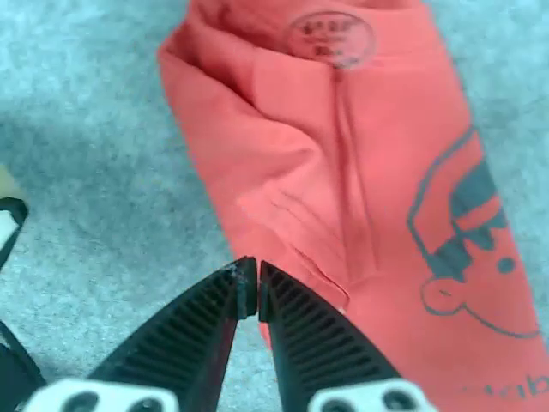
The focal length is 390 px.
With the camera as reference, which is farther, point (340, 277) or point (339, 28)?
point (340, 277)

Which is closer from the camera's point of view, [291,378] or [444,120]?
[291,378]

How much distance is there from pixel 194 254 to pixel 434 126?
136 millimetres

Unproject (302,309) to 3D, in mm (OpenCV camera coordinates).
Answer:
(5, 28, 106)

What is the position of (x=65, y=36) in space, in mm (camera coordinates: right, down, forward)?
(-92, -72, 164)

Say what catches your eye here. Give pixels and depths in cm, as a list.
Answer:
- red shirt [343, 172]: 17.8 cm
- grey mat [87, 129]: 18.0 cm
- round label [330, 36]: 16.1 cm

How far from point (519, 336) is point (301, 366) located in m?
0.197

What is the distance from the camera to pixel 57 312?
0.221 m

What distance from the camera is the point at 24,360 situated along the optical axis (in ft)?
0.772

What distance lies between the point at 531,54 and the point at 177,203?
0.579 feet

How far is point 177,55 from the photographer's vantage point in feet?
0.527

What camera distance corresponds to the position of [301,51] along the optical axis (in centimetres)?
16.2

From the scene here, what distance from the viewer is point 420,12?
0.159 metres

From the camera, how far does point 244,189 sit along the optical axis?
0.175 meters

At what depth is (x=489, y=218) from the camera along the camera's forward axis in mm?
197

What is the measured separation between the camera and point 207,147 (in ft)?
0.551

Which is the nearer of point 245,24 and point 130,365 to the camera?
point 130,365

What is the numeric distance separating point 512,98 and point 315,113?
92 millimetres
